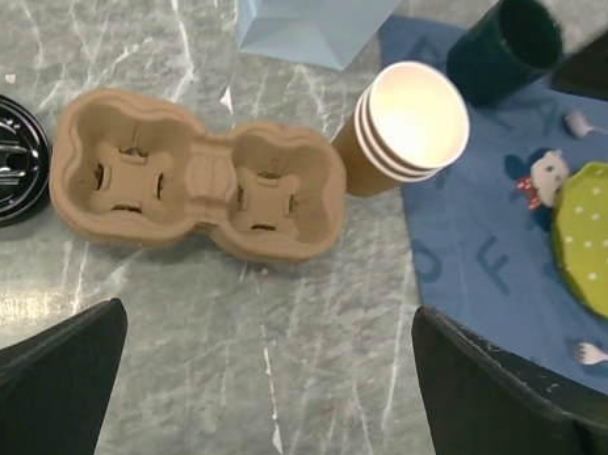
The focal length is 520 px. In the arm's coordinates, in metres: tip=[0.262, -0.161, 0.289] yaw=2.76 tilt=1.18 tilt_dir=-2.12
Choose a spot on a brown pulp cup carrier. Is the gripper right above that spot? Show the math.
Brown pulp cup carrier: at (141, 176)
Going straight down, the gripper lands at: (146, 362)
Error right in the picture ≈ -0.020 m
Error up in the picture ≈ 0.139 m
Picture right, in the arm's axes = (cos(yaw), sin(yaw)) = (cos(2.76), sin(2.76)) = (-0.928, 0.372)
Picture up, in the arm's axes = (-sin(yaw), cos(yaw)) = (-0.372, -0.928)
Move = error right * picture right + error up * picture up = -0.020 * (-0.928, 0.372) + 0.139 * (-0.372, -0.928) = (-0.033, -0.136) m
Goal = tip + move = (0.262, -0.161) + (-0.033, -0.136) = (0.229, -0.297) m
Length of the move = sqrt((-0.033)^2 + (-0.136)^2) = 0.140 m
Lined up (within 0.02 m)? 0.140 >= 0.02, so no
